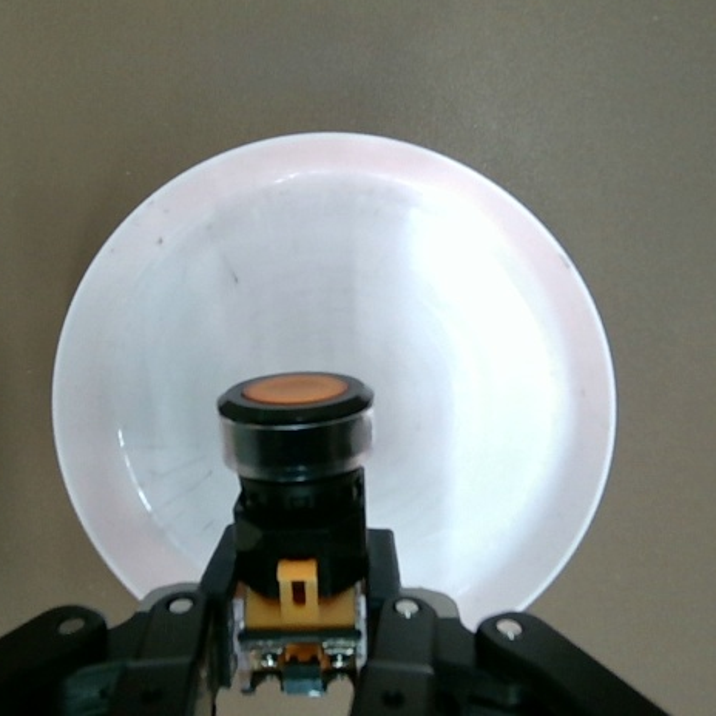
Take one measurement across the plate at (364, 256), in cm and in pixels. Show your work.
Physical size ≈ 18.4 cm
Edges: (59, 349), (614, 396)
Size in the image = √((614 - 59)² + (396 - 349)²) = 557 px
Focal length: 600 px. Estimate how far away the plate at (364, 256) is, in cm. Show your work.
Depth = focal length · physical size / size in the image = 600 · 18.4 / 557 = 19.8 cm
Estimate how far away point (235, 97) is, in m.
0.197
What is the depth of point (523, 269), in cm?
19.3
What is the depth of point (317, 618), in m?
0.129
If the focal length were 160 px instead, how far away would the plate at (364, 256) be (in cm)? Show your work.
Depth = focal length · physical size / size in the image = 160 · 18.4 / 557 = 5.3 cm
